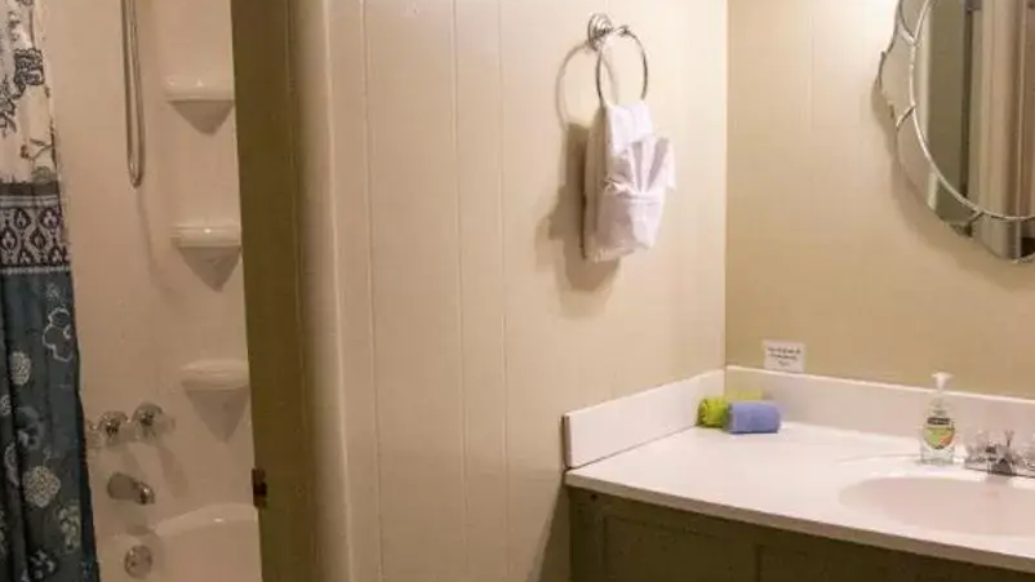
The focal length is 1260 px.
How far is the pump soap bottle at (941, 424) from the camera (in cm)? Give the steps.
Edge pixels: (939, 372), (939, 464)
True size ≈ 16.6 cm
Size in the image = 464 - 372 = 92 px
Depth = focal length · true size / size in the image = 1260 · 16.6 / 92 = 227.3 cm
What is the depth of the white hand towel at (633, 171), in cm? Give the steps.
Edge pixels: (624, 101), (623, 258)
True size ≈ 26.4 cm
Size in the image = √((624 - 623)² + (258 - 101)²) = 157 px
Depth = focal length · true size / size in the image = 1260 · 26.4 / 157 = 211.9 cm
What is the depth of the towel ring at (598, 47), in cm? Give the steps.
Edge pixels: (590, 16), (610, 100)
True size ≈ 14.8 cm
Size in the image = √((610 - 590)² + (100 - 16)²) = 86 px
Depth = focal length · true size / size in the image = 1260 · 14.8 / 86 = 216.8 cm
